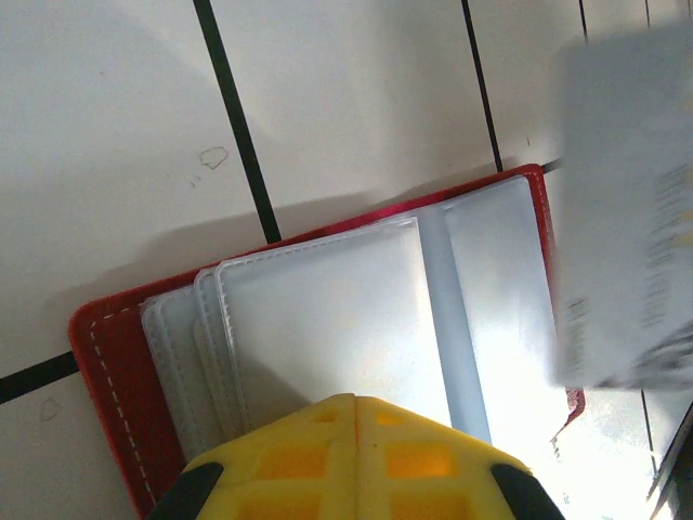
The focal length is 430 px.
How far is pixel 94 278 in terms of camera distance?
7.8cm

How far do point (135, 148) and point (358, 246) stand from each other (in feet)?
0.166

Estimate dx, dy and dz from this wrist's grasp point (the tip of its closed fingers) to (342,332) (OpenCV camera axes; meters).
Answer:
(-0.002, -0.019, 0.002)

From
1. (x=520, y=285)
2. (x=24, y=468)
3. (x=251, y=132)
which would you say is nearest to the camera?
(x=24, y=468)

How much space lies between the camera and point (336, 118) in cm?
11.3

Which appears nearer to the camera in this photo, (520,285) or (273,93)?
(273,93)

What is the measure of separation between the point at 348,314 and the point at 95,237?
5.3 centimetres

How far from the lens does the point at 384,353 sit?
0.104 m

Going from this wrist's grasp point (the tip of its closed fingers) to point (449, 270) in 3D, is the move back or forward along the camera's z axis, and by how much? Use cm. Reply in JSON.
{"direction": "forward", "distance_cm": 3.0}

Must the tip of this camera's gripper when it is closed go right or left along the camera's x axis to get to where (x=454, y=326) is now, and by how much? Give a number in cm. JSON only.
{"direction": "right", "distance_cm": 3.0}

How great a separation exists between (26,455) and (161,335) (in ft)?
0.095

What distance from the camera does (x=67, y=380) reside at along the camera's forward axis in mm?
75

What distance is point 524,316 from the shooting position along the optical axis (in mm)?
147

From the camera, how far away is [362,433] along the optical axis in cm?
7.3

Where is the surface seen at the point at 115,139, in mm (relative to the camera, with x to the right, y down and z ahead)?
(-43, -23, 81)

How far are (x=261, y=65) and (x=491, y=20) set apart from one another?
105mm

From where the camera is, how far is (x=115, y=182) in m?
0.081

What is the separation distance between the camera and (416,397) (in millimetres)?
110

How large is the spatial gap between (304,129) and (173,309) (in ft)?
0.183

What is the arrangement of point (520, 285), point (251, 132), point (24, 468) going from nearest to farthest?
1. point (24, 468)
2. point (251, 132)
3. point (520, 285)

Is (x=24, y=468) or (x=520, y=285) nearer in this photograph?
(x=24, y=468)

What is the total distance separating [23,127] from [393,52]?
97mm

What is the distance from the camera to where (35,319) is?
7.2 cm

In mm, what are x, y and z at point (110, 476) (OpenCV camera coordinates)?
(-43, 40, 79)

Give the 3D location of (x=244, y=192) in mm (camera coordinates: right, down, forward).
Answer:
(-23, -16, 97)

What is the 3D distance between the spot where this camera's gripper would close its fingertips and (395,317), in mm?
27
